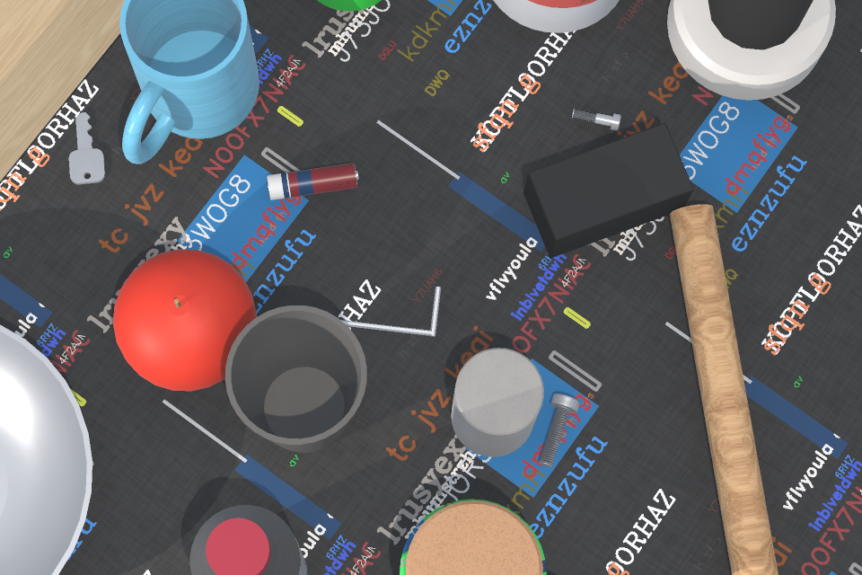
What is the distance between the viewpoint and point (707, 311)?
1116mm

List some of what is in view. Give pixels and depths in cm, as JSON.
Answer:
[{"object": "hex key", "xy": [405, 329], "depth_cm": 113.4}, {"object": "cylinder", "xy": [496, 402], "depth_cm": 104.9}]

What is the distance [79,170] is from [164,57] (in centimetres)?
8.2

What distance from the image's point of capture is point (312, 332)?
106.8 cm

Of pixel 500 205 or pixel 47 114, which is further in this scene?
pixel 47 114

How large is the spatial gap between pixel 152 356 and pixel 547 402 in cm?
22.2

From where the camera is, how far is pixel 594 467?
1.121m

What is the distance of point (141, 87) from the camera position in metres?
1.120

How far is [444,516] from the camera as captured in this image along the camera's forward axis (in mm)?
1011

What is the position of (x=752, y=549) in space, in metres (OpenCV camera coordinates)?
(0.172, 0.140, 1.086)

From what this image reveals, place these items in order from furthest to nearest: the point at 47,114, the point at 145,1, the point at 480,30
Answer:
the point at 47,114
the point at 480,30
the point at 145,1

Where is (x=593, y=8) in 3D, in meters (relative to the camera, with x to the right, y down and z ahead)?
(0.093, -0.159, 1.153)

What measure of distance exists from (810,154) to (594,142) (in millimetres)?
124

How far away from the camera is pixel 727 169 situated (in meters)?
1.161

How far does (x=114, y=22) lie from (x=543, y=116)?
3.235 ft

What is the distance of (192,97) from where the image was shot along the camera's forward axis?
3.573 feet

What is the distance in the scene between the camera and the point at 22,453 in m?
1.112

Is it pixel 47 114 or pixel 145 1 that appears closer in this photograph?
pixel 145 1
